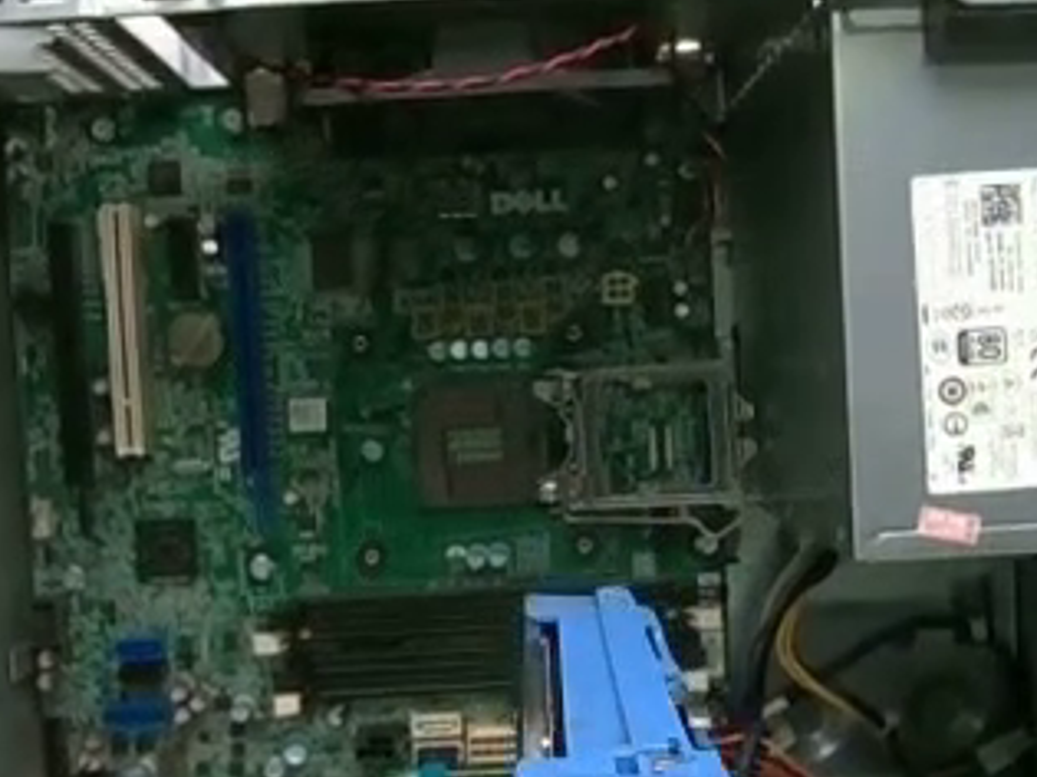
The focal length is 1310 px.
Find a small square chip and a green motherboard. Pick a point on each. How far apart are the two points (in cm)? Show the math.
Small square chip: pixel (166, 541), depth: about 45.2 cm
Green motherboard: pixel (373, 383), depth: about 45.3 cm
Offset across the image: about 9.1 cm
Depth offset = 45.3 - 45.2 = 0.1 cm
Total distance = sqrt(offset across the image^2 + depth offset^2) = sqrt(9.1^2 + 0.1^2) = 9.1 cm
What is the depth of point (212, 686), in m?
0.457
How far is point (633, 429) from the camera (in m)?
0.455
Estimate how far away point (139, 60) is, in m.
0.396
